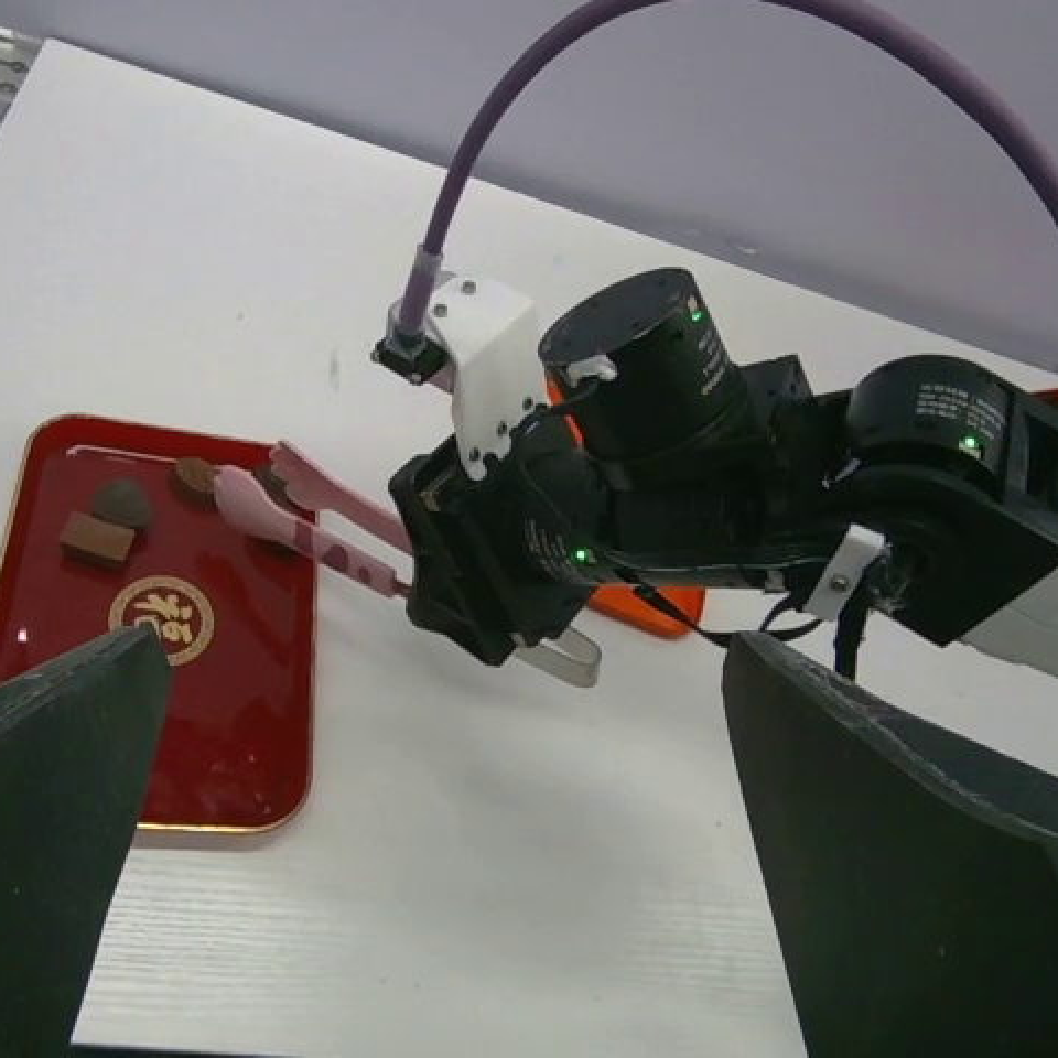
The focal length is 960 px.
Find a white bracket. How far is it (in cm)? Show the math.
Pixel: (483, 364)
Endpoints: (478, 278), (494, 461)
Apparent size = sqrt((494 - 478)^2 + (461 - 278)^2) = 184 px
True size ≈ 7.3 cm
Distance = focal length * true size / apparent size = 960 * 7.3 / 184 = 38.1 cm
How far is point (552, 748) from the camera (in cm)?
57.2
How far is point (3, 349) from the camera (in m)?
0.586
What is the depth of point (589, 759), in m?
0.576
